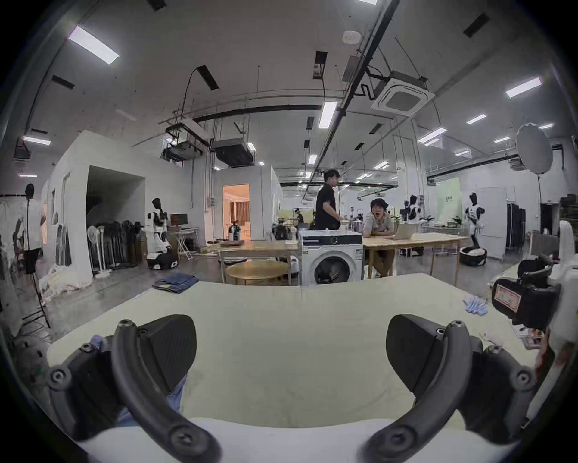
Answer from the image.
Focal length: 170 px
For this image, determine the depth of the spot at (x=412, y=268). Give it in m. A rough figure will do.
2.8

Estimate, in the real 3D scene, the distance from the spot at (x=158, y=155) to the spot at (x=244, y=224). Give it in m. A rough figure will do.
4.3

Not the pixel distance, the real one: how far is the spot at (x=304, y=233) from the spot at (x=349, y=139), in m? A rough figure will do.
8.4

